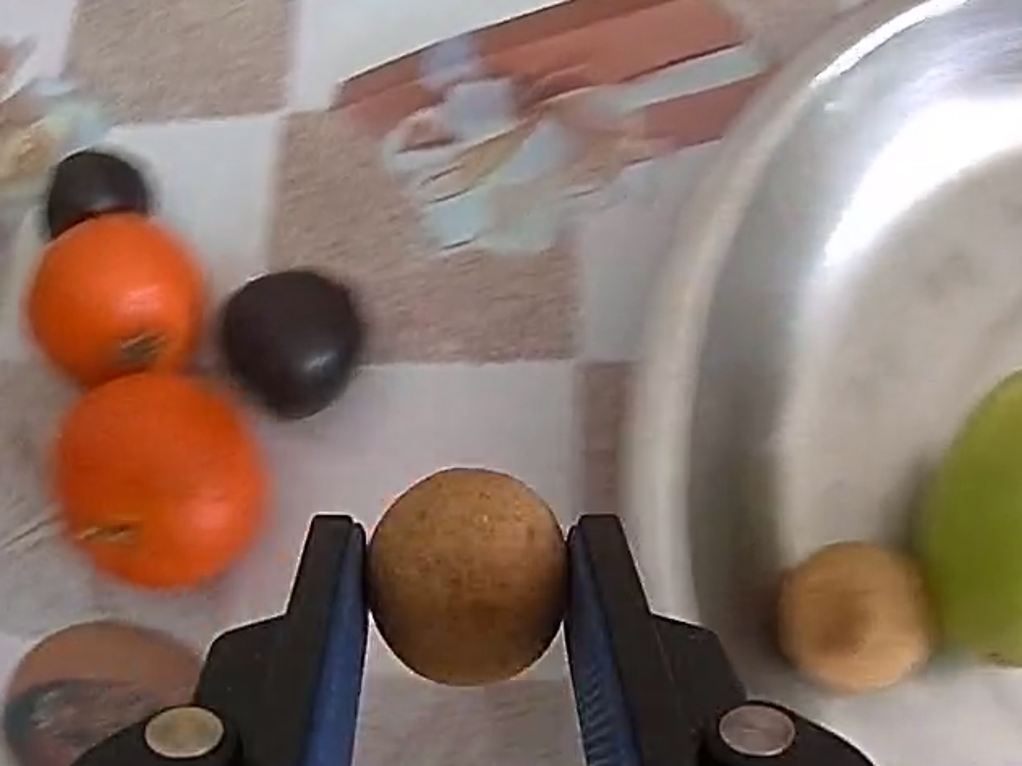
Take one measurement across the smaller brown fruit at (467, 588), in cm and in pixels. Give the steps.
Actual span ≈ 2.7 cm
Endpoints: (467, 468), (467, 684)
Span in the image = 684 − 468 = 216 px
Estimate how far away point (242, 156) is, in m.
0.225
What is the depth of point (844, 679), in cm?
14.7
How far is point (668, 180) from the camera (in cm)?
20.7
